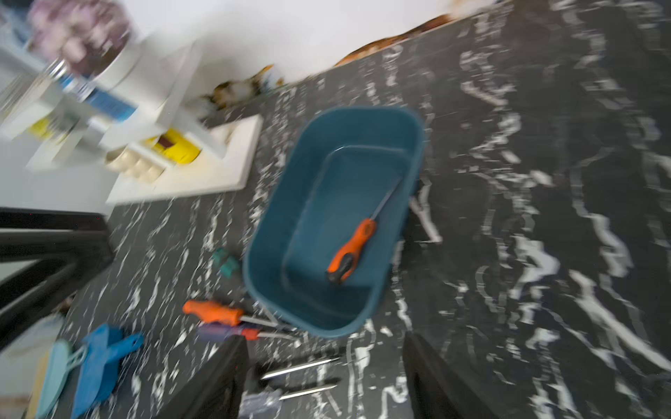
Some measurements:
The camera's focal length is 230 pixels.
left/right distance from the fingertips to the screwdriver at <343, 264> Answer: right: 0.020 m
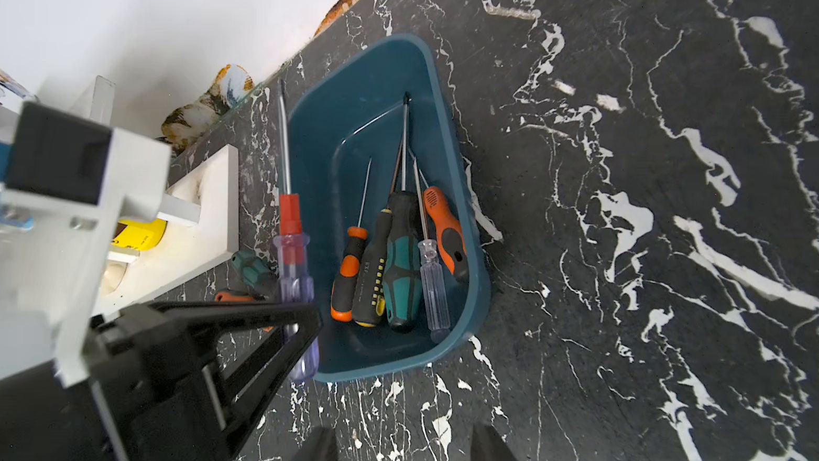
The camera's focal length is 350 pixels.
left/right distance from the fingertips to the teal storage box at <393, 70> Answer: left: 0.013 m
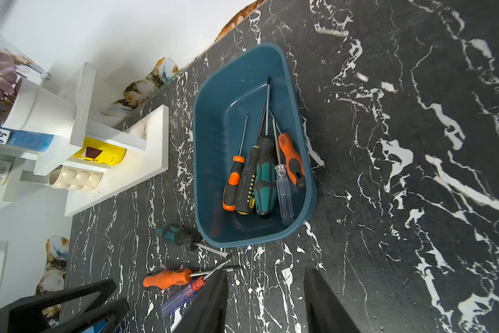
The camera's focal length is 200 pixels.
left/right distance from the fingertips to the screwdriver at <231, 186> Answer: left: 0.054 m
